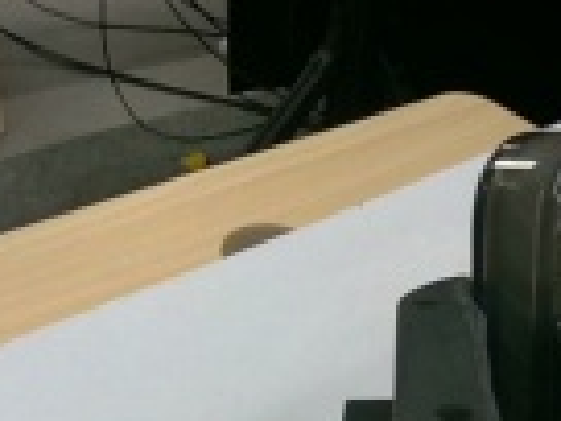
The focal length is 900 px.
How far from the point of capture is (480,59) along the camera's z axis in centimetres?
140.6

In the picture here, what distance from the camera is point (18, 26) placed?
7.260 feet

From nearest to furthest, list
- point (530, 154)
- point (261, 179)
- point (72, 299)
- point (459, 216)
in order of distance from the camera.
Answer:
1. point (530, 154)
2. point (72, 299)
3. point (459, 216)
4. point (261, 179)

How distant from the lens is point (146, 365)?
38.3cm

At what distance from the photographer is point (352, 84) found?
1.565 metres

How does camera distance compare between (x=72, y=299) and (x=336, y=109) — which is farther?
(x=336, y=109)

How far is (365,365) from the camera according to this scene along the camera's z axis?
0.389 meters

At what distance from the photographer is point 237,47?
5.460 feet

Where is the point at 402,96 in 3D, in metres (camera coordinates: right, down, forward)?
(0.213, -0.195, 1.558)

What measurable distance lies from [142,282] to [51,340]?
7.6 centimetres

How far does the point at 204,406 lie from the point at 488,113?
1.198 ft

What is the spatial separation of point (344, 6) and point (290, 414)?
4.037 ft

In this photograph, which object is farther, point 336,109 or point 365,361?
point 336,109

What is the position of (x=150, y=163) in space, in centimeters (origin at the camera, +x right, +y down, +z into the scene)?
(-24.0, -8.8, 180.8)

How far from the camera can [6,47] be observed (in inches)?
85.01

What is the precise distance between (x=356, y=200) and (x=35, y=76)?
1646 mm

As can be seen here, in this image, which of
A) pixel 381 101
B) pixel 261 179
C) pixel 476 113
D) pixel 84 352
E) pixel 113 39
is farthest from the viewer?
pixel 113 39

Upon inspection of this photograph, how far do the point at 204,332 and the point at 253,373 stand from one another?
0.113 feet

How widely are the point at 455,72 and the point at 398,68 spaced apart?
12.1 centimetres

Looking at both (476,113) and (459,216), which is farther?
(476,113)

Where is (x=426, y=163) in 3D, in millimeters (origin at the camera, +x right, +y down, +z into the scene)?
(96, -31, 579)

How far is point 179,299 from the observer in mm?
421

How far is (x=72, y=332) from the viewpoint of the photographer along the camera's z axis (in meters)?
0.398
